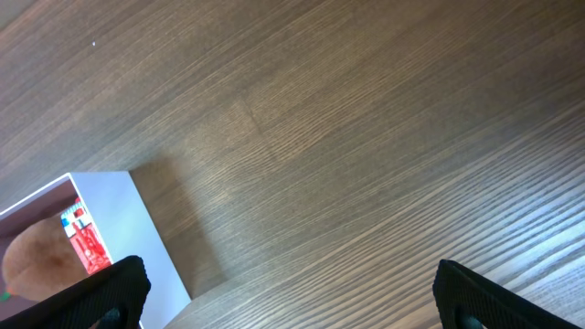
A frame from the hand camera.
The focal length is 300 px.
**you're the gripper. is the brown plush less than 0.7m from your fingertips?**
yep

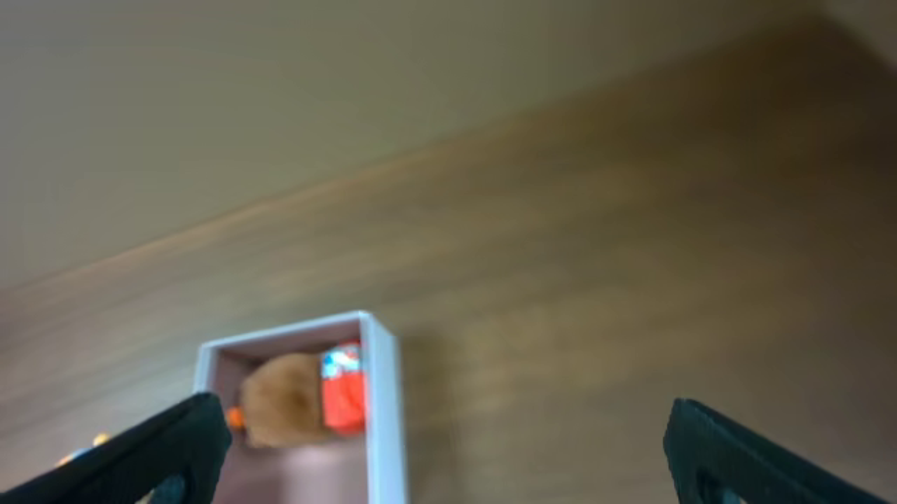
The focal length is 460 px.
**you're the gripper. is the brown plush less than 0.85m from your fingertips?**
yep

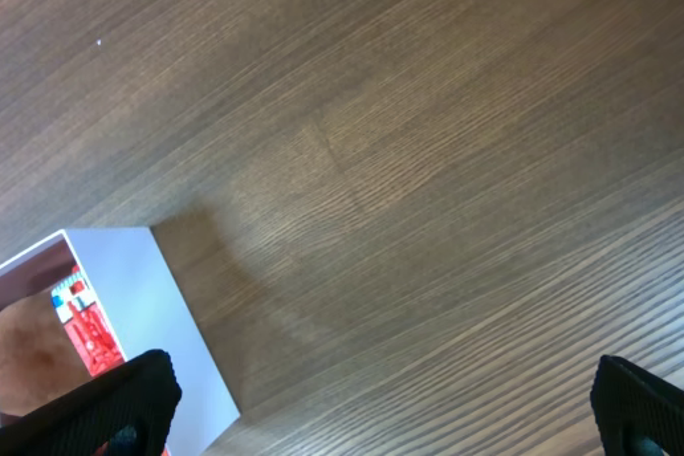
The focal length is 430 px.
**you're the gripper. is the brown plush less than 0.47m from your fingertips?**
yep

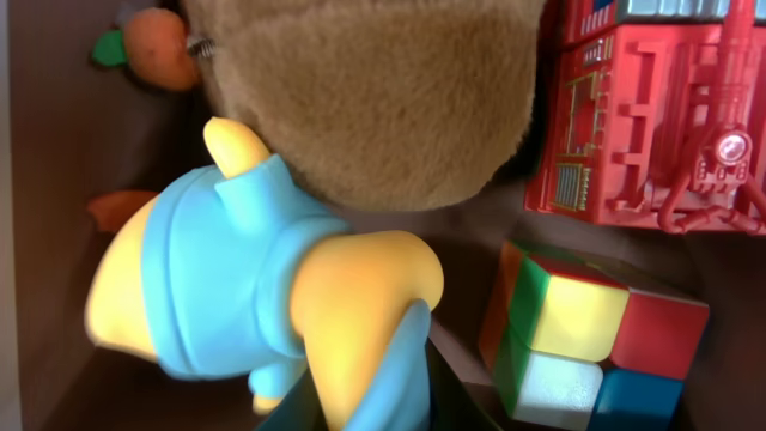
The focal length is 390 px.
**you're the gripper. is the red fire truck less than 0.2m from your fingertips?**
yep

